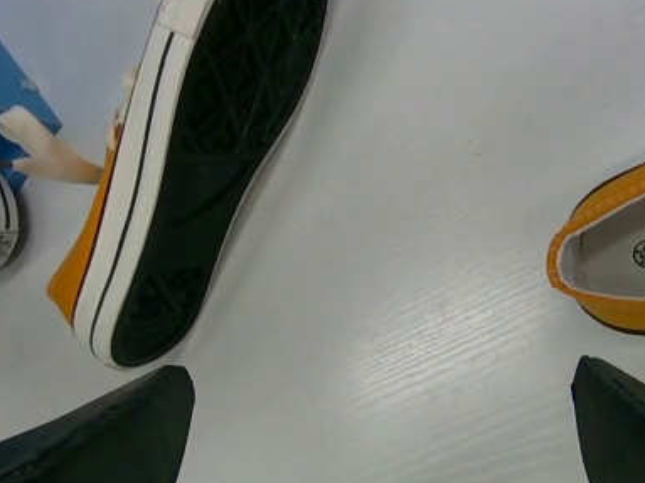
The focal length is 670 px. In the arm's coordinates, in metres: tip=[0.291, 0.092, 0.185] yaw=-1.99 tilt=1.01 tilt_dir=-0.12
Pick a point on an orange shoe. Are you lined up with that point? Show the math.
Orange shoe: at (229, 56)
Where the gripper would land if it went straight down: (547, 356)
Gap right in the image ≈ -0.113 m
Gap up in the image ≈ 0.128 m
Image right, in the arm's axes = (cos(yaw), sin(yaw)) = (cos(-1.99), sin(-1.99)) = (-0.407, -0.913)
Image up, in the arm's axes = (-sin(yaw), cos(yaw)) = (0.913, -0.407)
Move = gap right · image right + gap up · image up = -0.113 · (-0.407, -0.913) + 0.128 · (0.913, -0.407) = (0.163, 0.051) m
Goal = tip + move = (0.291, 0.092) + (0.163, 0.051) = (0.454, 0.143) m
Length of the move = √(0.163² + 0.051²) = 0.171 m
Lined up (within 0.02 m)? 0.171 ≥ 0.02, so no
